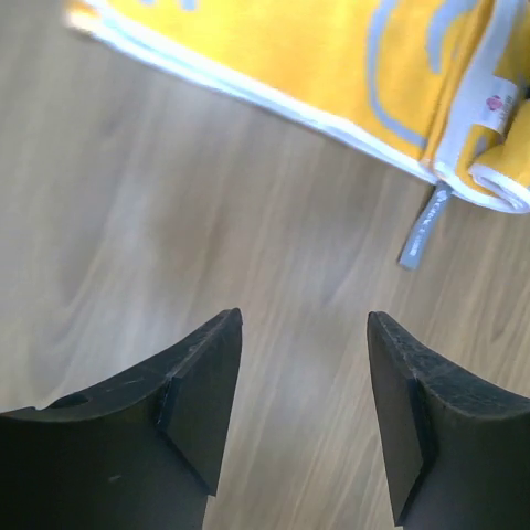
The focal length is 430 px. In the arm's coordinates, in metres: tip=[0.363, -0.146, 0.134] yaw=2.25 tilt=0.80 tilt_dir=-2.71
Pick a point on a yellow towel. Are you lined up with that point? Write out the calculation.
Yellow towel: pixel (414, 82)
Where the gripper would land if lowered straight down: (265, 274)
Gap right in the picture: about 0.092 m
Gap up in the picture: about 0.116 m
Picture right, in the arm's axes = (cos(yaw), sin(yaw)) = (cos(2.25), sin(2.25)) = (-0.628, 0.778)
Picture up, in the arm's axes = (-sin(yaw), cos(yaw)) = (-0.778, -0.628)
Move = gap right * picture right + gap up * picture up = 0.092 * (-0.628, 0.778) + 0.116 * (-0.778, -0.628) = (-0.148, -0.001) m
New position = tip + move = (0.363, -0.146) + (-0.148, -0.001) = (0.215, -0.147) m
Distance to move = sqrt((-0.148)^2 + (-0.001)^2) = 0.148 m
Lined up (within 0.02 m)? 0.148 >= 0.02, so no
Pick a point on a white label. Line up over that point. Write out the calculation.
White label: pixel (500, 98)
Where the gripper would land if lowered straight down: (265, 274)
Gap right in the picture: about 0.146 m
Gap up in the picture: about 0.107 m
Picture right, in the arm's axes = (cos(yaw), sin(yaw)) = (cos(2.25), sin(2.25)) = (-0.628, 0.778)
Picture up, in the arm's axes = (-sin(yaw), cos(yaw)) = (-0.778, -0.628)
Move = gap right * picture right + gap up * picture up = 0.146 * (-0.628, 0.778) + 0.107 * (-0.778, -0.628) = (-0.175, 0.046) m
New position = tip + move = (0.363, -0.146) + (-0.175, 0.046) = (0.188, -0.100) m
Distance to move = sqrt((-0.175)^2 + 0.046^2) = 0.181 m
Lined up before the move (within 0.02 m)? 0.181 >= 0.02, so no
